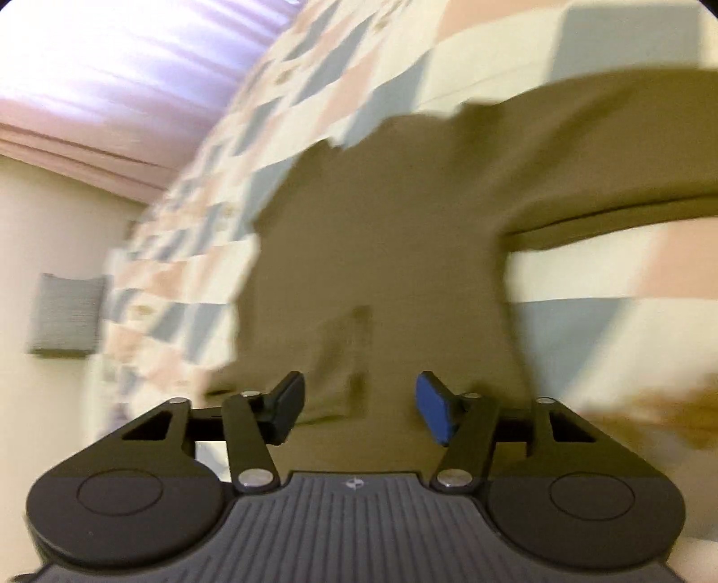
Input: Give me the depth of point (82, 377).
Output: 1.10 m
Input: Could you estimate how far point (347, 221) is from the camera?
Output: 0.30 m
Input: distance point (347, 221) and point (513, 302)
Output: 0.18 m
Input: Point (581, 404) to point (82, 377), how far?
Output: 1.68 m
